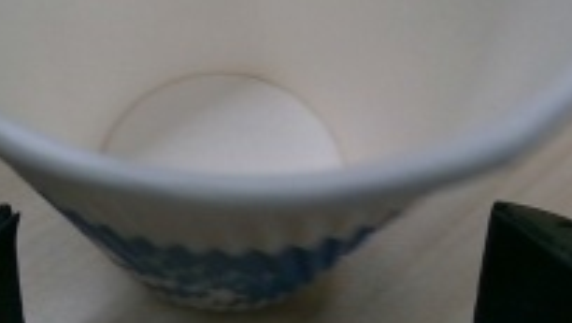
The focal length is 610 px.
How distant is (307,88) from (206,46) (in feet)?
0.085

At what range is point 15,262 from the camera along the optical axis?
8.5 cm

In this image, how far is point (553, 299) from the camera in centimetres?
8.2

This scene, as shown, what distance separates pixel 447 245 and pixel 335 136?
3.5cm

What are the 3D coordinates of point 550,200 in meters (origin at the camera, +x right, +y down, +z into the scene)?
(0.060, 0.009, 0.151)

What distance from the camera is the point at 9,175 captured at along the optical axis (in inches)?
5.35

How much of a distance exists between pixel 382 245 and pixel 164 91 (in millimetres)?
64

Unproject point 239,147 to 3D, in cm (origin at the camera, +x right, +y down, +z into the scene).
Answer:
(-1.2, -0.3, 14.6)

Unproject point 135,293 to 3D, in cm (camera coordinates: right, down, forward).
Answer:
(-3.3, 2.9, 12.9)

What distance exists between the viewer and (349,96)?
141 mm

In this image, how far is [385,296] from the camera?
0.136 meters

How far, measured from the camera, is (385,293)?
13.7 cm

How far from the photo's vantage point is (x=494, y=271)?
0.092 m

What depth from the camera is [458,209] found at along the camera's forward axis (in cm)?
14.7

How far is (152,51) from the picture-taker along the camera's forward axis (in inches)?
5.54

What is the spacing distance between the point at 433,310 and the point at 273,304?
35 millimetres
